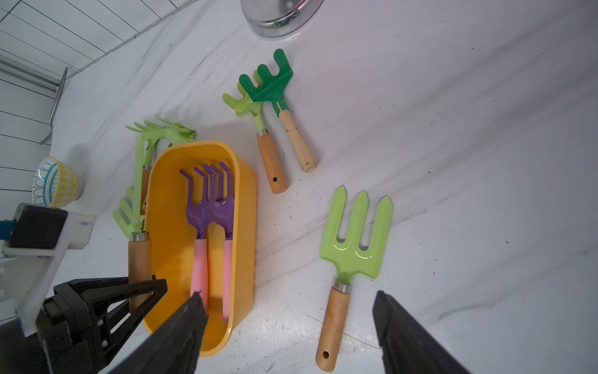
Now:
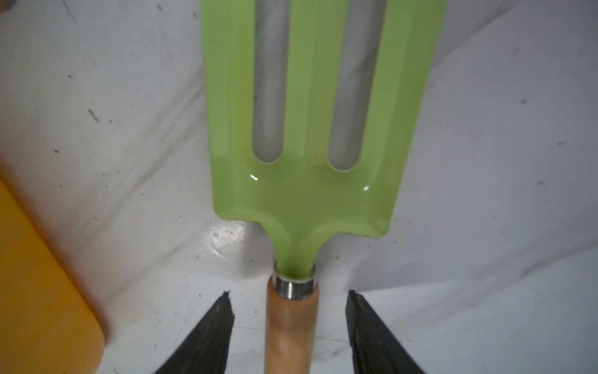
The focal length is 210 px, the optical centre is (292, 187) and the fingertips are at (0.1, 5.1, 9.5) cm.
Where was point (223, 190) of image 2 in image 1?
[325, 247]
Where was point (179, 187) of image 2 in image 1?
[308, 244]
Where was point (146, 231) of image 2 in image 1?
[290, 258]
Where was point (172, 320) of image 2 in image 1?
[282, 305]
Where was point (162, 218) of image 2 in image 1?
[298, 254]
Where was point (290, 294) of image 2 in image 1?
[341, 289]
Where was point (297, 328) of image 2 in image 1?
[339, 302]
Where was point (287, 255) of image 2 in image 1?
[341, 275]
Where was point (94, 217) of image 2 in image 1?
[274, 248]
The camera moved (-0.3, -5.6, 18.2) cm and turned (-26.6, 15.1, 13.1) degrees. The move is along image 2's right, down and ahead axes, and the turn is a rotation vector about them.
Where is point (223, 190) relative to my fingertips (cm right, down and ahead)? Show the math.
Match in image 1: (325, 247)
Lens distortion: small
Corrected for the turn = (325, 247) rotated by (26.6, -15.1, -13.1) degrees = (270, 145)
Shift in x = 270 − 223 = 47 px
Pixels from centre = 270 − 292 = -22 px
Depth = (focal length × move right − pixels from centre × move ahead) / shift = (210 × (-0.3) − (-22) × 18.2) / 47 = (-63 − (-400.4)) / 47 = 337.4 / 47 = 7.2 cm
Right of the camera = (x − centre x) × depth / focal length = (223 − 292) × 7.2 / 210 = -2.4 cm
Down from the camera = (y − centre y) × depth / focal length = (190 − 187) × 7.2 / 210 = 0.1 cm
Offset = (right, down, depth) − fingertips = (-2.4, 0.1, 7.2) − (0.1, 5.1, 9.5) = (-2.5, -5.0, -2.3) cm
Between the fingers? no
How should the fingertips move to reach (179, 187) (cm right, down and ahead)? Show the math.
Match in image 1: (308, 244)
Lens distortion: small
Corrected for the turn = (308, 244) rotated by (26.6, -15.1, -13.1) degrees = (253, 146)
Shift in x = 253 − 179 = 74 px
Pixels from centre = 253 − 292 = -39 px
Depth = (focal length × move right − pixels from centre × move ahead) / shift = (210 × (-0.3) − (-39) × 18.2) / 74 = (-63 − (-709.8)) / 74 = 646.8 / 74 = 8.7 cm
Right of the camera = (x − centre x) × depth / focal length = (179 − 292) × 8.7 / 210 = -4.7 cm
Down from the camera = (y − centre y) × depth / focal length = (187 − 187) × 8.7 / 210 = 0.0 cm
Offset = (right, down, depth) − fingertips = (-4.7, 0.0, 8.7) − (0.1, 5.1, 9.5) = (-4.8, -5.1, -0.8) cm
Between the fingers? no
